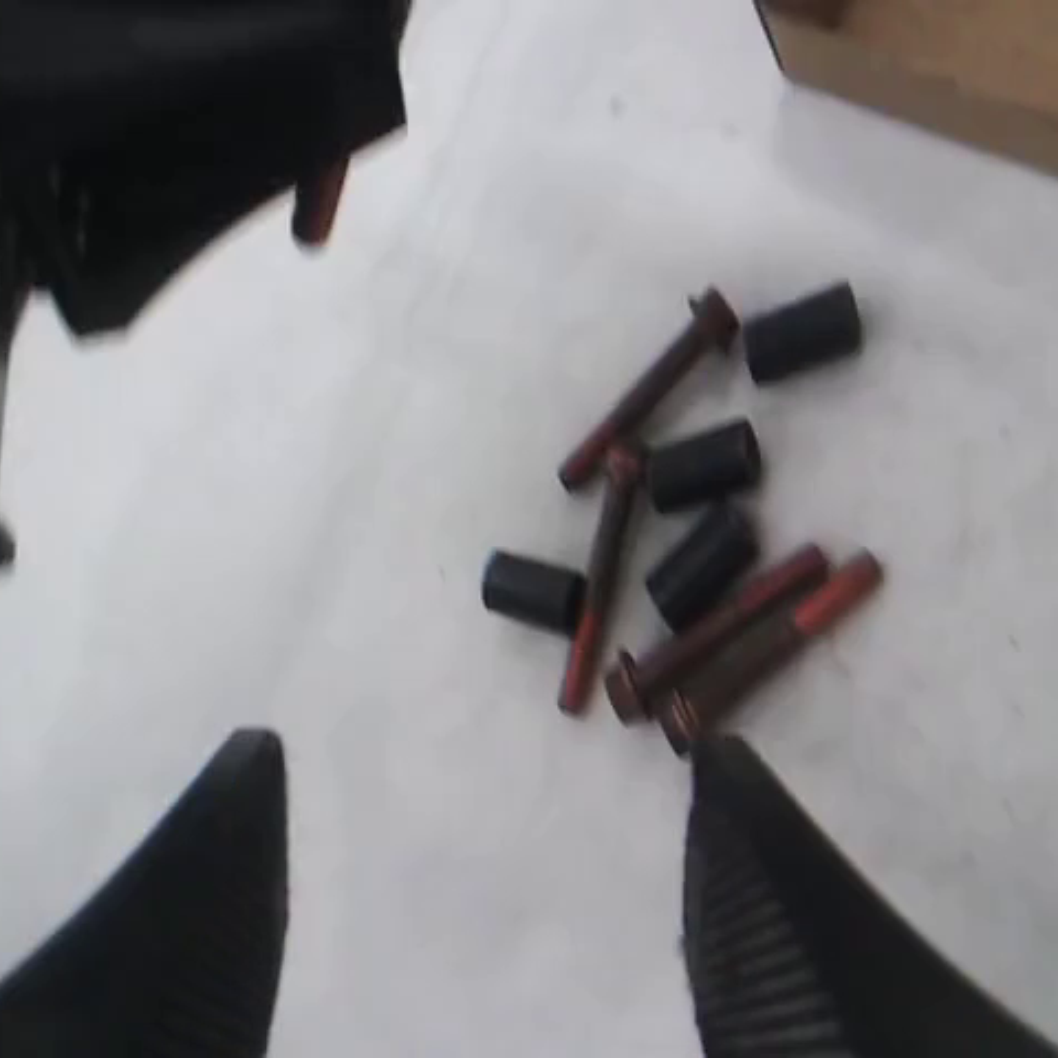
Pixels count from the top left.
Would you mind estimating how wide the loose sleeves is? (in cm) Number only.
2.0

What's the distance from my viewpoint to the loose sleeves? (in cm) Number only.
32.1

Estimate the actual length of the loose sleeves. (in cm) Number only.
3.6

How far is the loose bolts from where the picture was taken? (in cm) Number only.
34.2

